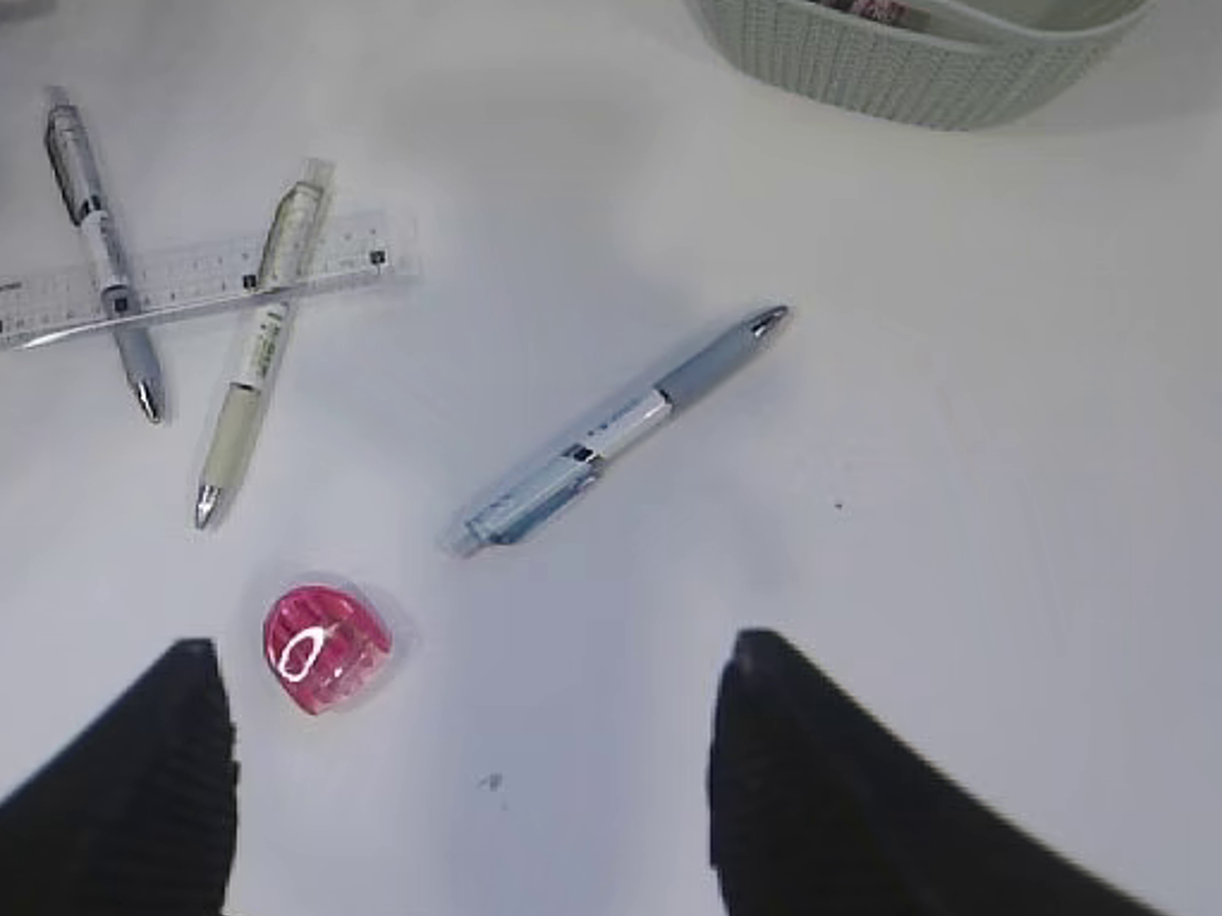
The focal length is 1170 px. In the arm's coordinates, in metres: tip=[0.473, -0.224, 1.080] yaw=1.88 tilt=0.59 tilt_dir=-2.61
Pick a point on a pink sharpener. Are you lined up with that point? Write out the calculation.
Pink sharpener: at (328, 649)
Where the gripper would land: (571, 610)
Error right in the image ≈ -0.082 m
Error up in the image ≈ -0.011 m
Image right, in the arm's axes = (cos(yaw), sin(yaw)) = (cos(1.88), sin(1.88)) = (-0.304, 0.953)
Image up, in the arm's axes = (-sin(yaw), cos(yaw)) = (-0.953, -0.304)
Move = error right · image right + error up · image up = -0.082 · (-0.304, 0.953) + (-0.011) · (-0.953, -0.304) = (0.035, -0.075) m
Goal = tip + move = (0.473, -0.224) + (0.035, -0.075) = (0.508, -0.299) m
Length of the move = √(0.035² + (-0.075)²) = 0.083 m
Lined up (within 0.02 m)? 0.083 ≥ 0.02, so no
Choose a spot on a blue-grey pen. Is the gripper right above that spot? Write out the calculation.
Blue-grey pen: at (618, 431)
Where the gripper would land: (571, 610)
Error right in the image ≈ 0.018 m
Error up in the image ≈ 0.063 m
Image right, in the arm's axes = (cos(yaw), sin(yaw)) = (cos(1.88), sin(1.88)) = (-0.304, 0.953)
Image up, in the arm's axes = (-sin(yaw), cos(yaw)) = (-0.953, -0.304)
Move = error right · image right + error up · image up = 0.018 · (-0.304, 0.953) + 0.063 · (-0.953, -0.304) = (-0.066, -0.002) m
Goal = tip + move = (0.473, -0.224) + (-0.066, -0.002) = (0.407, -0.226) m
Length of the move = √((-0.066)² + (-0.002)²) = 0.066 m
Lined up (within 0.02 m)? 0.066 ≥ 0.02, so no
